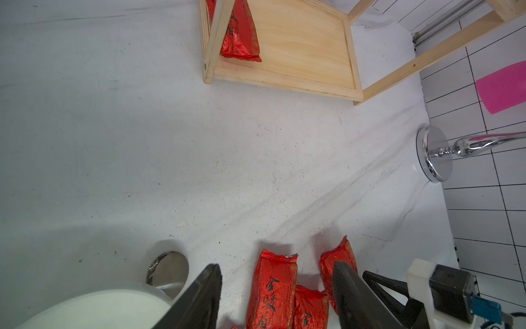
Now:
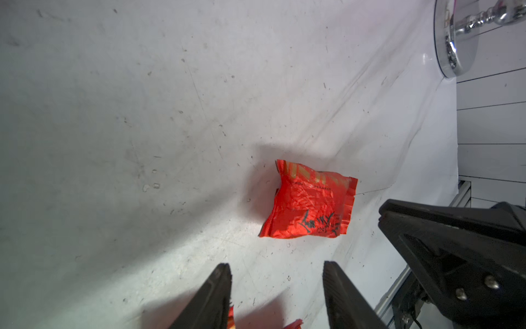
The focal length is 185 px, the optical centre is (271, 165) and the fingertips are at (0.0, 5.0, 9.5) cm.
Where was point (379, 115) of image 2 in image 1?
[380, 190]
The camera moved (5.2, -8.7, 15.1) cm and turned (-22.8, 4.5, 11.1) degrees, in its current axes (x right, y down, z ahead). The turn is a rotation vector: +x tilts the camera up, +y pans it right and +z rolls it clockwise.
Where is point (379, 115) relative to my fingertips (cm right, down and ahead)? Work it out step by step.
Same point in image 1: (380, 190)
Lens distortion: small, but non-square pixels can throw off triangulation
Estimated depth ≈ 22.8 cm
Right of the camera ≈ 13.3 cm
Down from the camera ≈ -5.8 cm
From the fingertips = (right, down, depth) - fingertips = (13.3, -5.8, 22.8) - (0.0, 5.0, 9.5) = (13.3, -10.8, 13.3) cm
Would closing now pinch that exact spot? no
